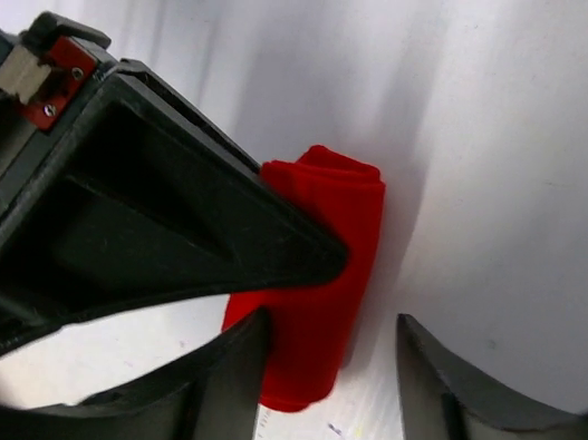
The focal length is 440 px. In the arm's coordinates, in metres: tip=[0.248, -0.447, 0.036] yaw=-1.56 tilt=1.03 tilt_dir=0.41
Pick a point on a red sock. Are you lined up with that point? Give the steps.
Red sock: at (337, 189)
Where the gripper would land if lowered straight down: (332, 321)
Offset right in the picture ≈ 0.009 m
Offset up in the picture ≈ 0.042 m
Picture right, in the arm's axes = (cos(yaw), sin(yaw)) = (cos(-1.56), sin(-1.56)) = (0.011, -1.000)
Picture up, in the arm's axes = (-sin(yaw), cos(yaw)) = (1.000, 0.011)
Move = offset right · picture right + offset up · picture up = 0.009 · (0.011, -1.000) + 0.042 · (1.000, 0.011) = (0.042, -0.009) m
New position = tip + move = (0.248, -0.447) + (0.042, -0.009) = (0.290, -0.456) m
Length of the move = √(0.042² + (-0.009)²) = 0.043 m
Lined up (within 0.02 m)? 0.043 ≥ 0.02, so no
